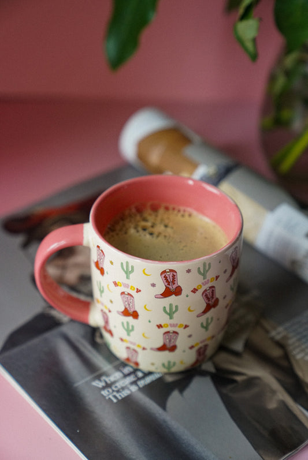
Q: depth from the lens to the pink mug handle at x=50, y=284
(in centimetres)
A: 52.8
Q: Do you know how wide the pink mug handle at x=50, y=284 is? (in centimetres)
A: 4.0
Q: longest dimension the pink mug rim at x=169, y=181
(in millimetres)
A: 100
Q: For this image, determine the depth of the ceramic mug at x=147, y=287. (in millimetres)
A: 471
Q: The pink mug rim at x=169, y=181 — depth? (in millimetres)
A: 536
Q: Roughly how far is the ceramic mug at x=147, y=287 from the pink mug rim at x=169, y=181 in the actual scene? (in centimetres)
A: 9.5
